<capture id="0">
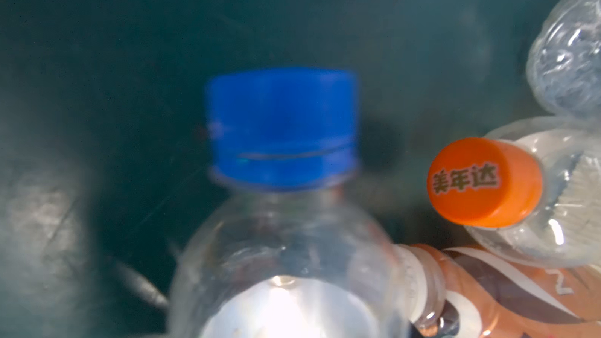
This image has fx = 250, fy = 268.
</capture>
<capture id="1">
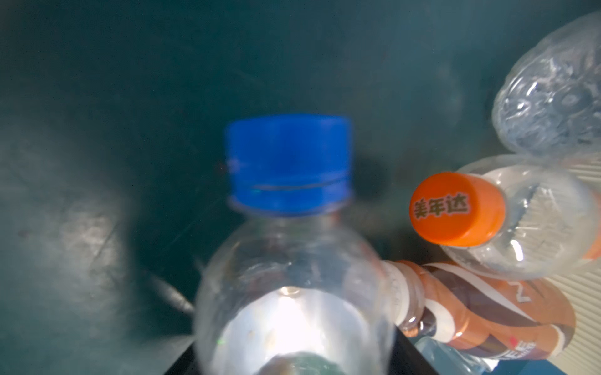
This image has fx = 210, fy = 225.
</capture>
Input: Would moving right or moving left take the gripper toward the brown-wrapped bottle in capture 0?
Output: right
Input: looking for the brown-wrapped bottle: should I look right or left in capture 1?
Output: right
